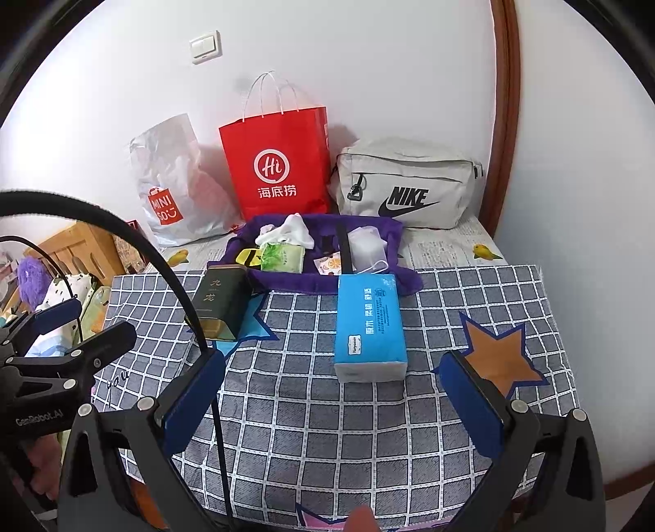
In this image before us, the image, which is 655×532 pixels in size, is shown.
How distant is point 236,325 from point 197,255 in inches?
11.44

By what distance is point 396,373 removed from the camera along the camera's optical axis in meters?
0.294

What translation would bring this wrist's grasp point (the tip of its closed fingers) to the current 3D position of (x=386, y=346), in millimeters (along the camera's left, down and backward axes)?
(-63, 45, -161)

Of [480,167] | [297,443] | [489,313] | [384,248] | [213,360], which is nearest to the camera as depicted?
[213,360]

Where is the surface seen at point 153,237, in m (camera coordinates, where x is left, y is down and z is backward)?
(0.721, -0.164, -0.818)

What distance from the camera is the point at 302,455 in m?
0.248

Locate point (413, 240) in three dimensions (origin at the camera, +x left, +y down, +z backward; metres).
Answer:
(-0.181, -0.086, -0.541)

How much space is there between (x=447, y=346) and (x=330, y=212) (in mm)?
420

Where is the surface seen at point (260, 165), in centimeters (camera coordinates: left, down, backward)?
(16.5, -25.7, -52.0)

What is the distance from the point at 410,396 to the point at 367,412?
0.058 metres

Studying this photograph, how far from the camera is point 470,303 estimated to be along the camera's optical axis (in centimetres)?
39.1

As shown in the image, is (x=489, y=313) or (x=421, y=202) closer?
(x=489, y=313)

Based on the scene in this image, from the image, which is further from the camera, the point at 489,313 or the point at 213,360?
the point at 489,313

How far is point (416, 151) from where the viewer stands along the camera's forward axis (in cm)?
52.4

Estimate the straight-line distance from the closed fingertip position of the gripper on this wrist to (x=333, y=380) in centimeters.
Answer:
21.5

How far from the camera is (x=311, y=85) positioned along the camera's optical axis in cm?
50.1

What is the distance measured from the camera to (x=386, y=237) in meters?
0.498

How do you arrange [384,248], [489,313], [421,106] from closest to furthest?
[489,313] < [384,248] < [421,106]

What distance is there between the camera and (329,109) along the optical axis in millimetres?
545

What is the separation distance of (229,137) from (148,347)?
0.474 metres

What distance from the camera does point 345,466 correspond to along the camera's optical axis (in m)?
0.232

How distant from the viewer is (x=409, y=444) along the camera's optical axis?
9.36 inches

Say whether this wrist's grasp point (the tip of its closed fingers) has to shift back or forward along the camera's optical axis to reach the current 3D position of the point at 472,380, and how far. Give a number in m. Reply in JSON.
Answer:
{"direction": "back", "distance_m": 0.050}

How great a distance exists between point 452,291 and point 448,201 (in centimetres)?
24.1

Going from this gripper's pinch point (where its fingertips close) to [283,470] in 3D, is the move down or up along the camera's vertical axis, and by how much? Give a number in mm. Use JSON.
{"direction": "down", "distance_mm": 192}

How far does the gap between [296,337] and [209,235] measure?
39.0 centimetres

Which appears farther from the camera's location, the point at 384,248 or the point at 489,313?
the point at 384,248
